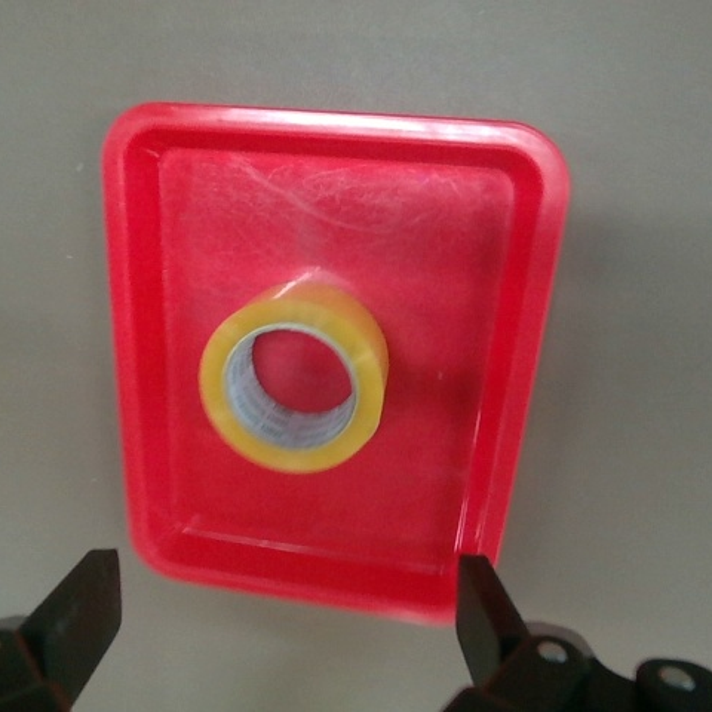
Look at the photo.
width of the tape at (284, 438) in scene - 12.0 centimetres
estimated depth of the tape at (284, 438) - 36.7 centimetres
